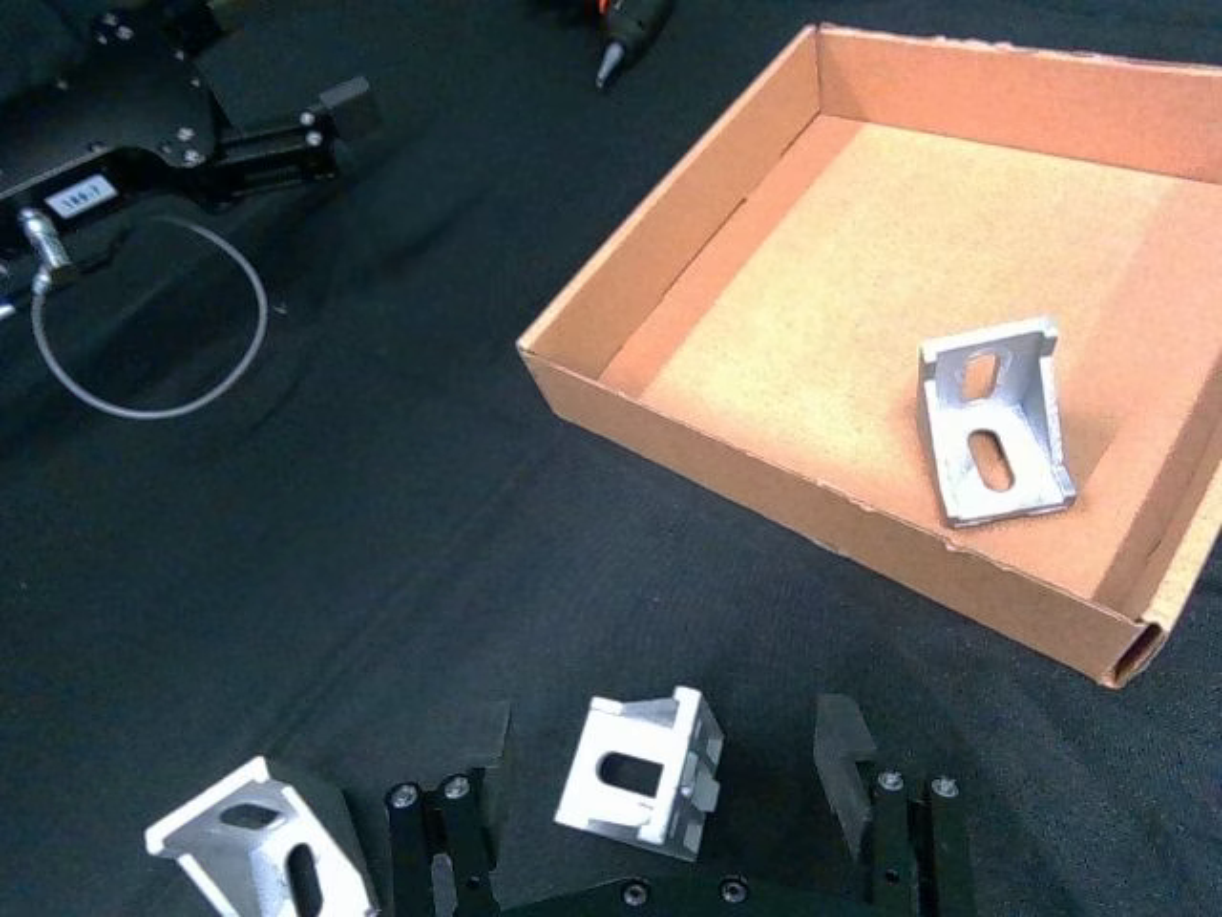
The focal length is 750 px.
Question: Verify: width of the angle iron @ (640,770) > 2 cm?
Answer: yes

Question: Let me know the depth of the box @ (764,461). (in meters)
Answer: about 0.213 m

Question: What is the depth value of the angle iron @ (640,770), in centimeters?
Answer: about 21.2 cm

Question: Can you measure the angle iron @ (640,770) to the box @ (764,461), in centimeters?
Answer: about 9.4 cm

